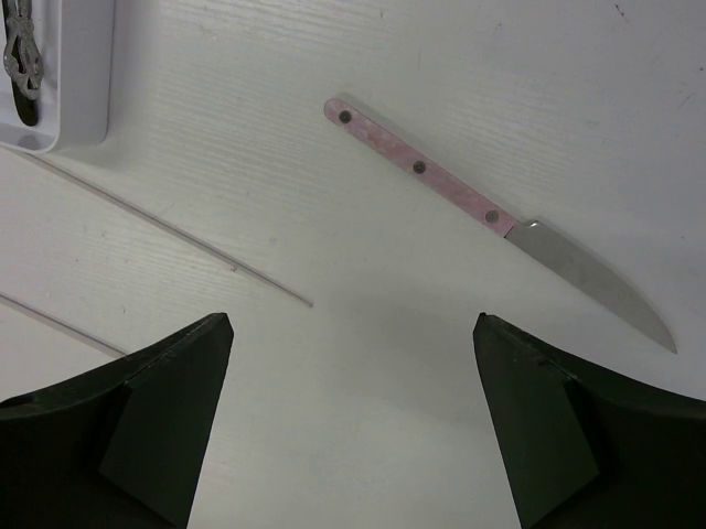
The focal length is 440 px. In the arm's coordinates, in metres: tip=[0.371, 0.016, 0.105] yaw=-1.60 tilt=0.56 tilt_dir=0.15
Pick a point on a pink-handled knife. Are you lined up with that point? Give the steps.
Pink-handled knife: pixel (419, 168)
Spot straight below the gripper: (372, 244)
Gap right in the picture ≈ 0.025 m
Gap up in the picture ≈ 0.043 m
Picture right, in the arm's axes = (cos(yaw), sin(yaw)) = (cos(-1.60), sin(-1.60)) = (-0.029, -1.000)
Picture up, in the arm's axes = (-sin(yaw), cos(yaw)) = (1.000, -0.029)
Move = gap right × picture right + gap up × picture up = 0.025 × (-0.029, -1.000) + 0.043 × (1.000, -0.029) = (0.042, -0.026) m
Goal = tip + move = (0.371, 0.016) + (0.042, -0.026) = (0.413, -0.010) m
Distance to move = √(0.042² + (-0.026)²) = 0.049 m
Lined up (within 0.02 m)? 0.049 ≥ 0.02, so no
